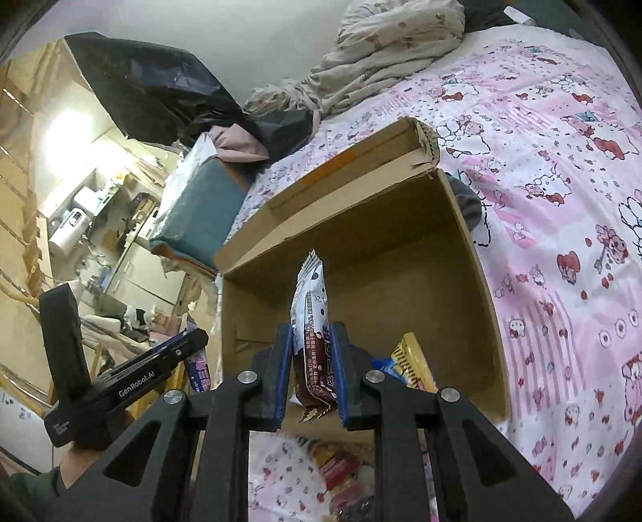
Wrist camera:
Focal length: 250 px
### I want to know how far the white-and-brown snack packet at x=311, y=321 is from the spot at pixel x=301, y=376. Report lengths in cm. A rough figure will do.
3

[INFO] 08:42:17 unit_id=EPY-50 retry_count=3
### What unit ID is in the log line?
The unit ID is EPY-50.

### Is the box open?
Yes, it's open.

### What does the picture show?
A black gripper holds a wrapped snack over an open cardboard box on a bed with a pink and white printed sheet.

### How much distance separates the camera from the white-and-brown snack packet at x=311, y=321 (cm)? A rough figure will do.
11

